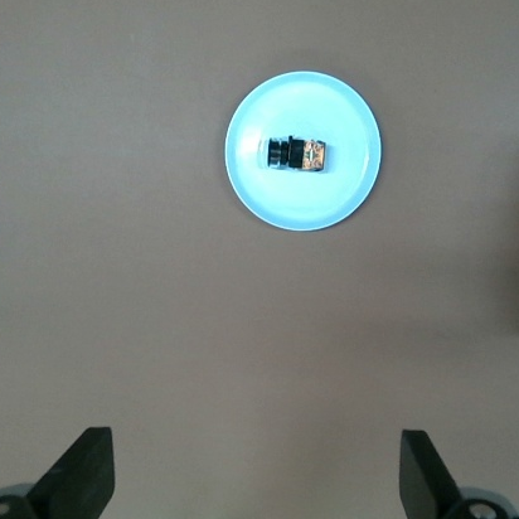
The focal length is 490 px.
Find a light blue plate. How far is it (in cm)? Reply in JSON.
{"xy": [299, 103], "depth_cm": 58.0}
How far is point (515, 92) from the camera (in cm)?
57.3
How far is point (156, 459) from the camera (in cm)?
68.1
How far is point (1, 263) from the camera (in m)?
0.641
